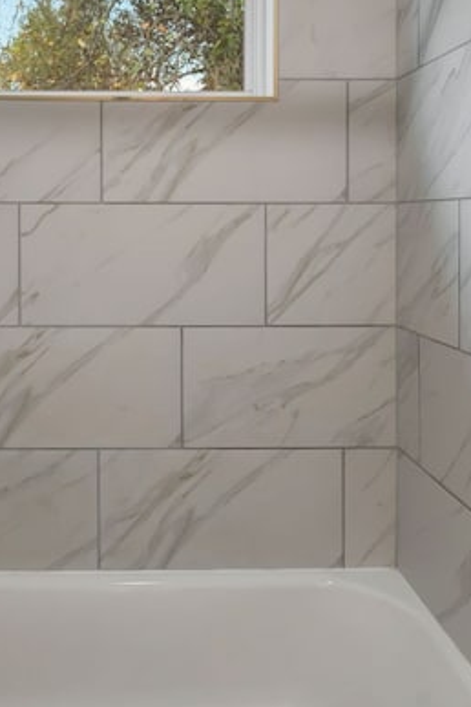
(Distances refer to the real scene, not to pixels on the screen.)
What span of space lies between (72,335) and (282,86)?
0.77m

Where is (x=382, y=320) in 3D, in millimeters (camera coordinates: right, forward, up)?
(344, 2132, 86)

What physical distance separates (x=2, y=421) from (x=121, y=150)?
2.30ft

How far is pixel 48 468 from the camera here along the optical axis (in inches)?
81.8

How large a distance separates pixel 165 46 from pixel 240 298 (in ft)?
2.17

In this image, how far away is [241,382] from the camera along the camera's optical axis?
6.92ft

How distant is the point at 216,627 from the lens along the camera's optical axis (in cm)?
212

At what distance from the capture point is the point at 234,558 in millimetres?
2173

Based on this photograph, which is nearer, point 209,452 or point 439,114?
point 439,114

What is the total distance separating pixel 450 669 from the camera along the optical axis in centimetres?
177

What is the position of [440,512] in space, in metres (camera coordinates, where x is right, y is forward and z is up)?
(0.41, 1.90, -0.32)

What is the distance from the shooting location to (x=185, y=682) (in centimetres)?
212

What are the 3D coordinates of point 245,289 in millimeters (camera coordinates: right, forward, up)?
(20, 2079, 157)

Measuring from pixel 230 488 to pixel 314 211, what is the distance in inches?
27.3

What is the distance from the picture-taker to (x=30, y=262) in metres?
2.00

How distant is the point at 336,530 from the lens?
219 cm

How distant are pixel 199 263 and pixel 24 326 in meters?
0.44

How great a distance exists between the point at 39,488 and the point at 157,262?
2.00ft

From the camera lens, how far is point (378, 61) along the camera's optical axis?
2050mm
